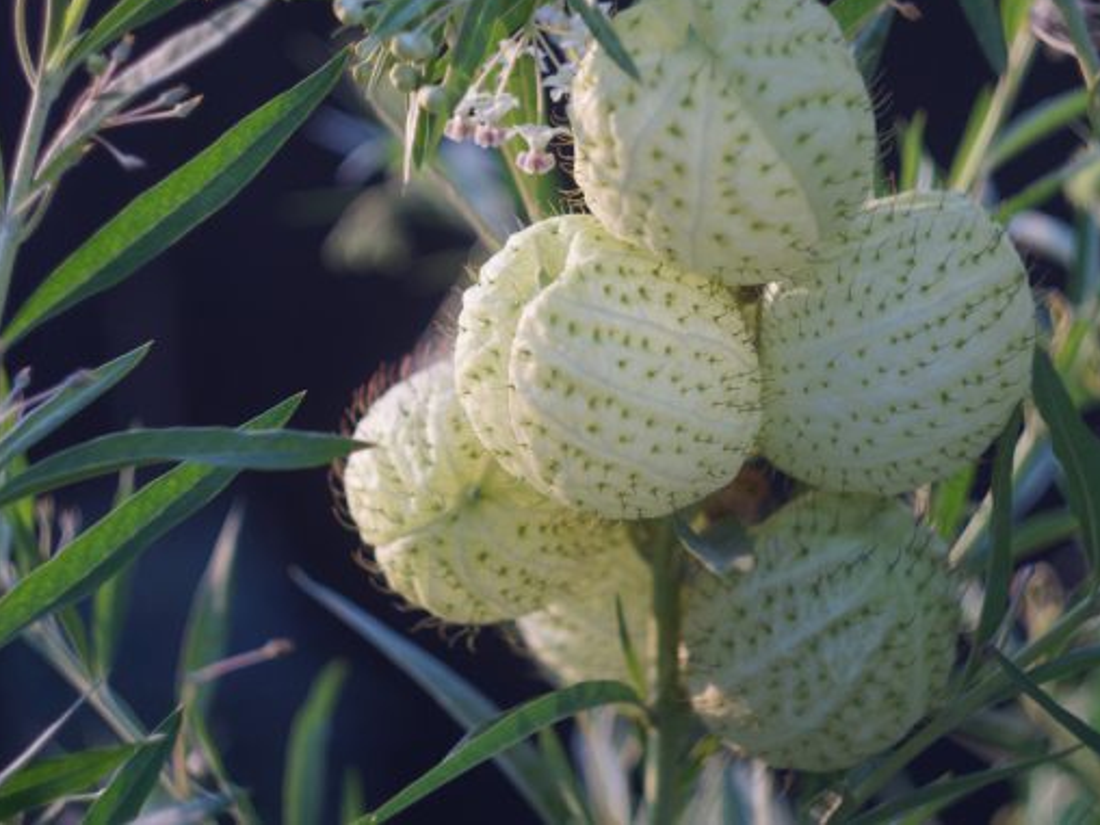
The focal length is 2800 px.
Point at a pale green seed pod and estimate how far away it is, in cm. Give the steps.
Position in the image: (607, 371)
Edge pixels: (479, 276), (737, 470)
Apparent size = √((737 - 479)² + (470 - 276)²) = 323 px
Actual size ≈ 6.5 cm
Depth = focal length × actual size / apparent size = 2800 × 6.5 / 323 = 56.3 cm
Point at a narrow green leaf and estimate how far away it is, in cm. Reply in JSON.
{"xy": [174, 451], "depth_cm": 52.1}
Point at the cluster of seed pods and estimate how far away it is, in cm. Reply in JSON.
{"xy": [715, 384], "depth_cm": 55.9}
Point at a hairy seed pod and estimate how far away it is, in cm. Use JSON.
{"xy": [724, 128], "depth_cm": 54.2}
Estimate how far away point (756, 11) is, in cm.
54.7
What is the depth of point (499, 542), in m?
0.603
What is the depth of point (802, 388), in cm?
57.7
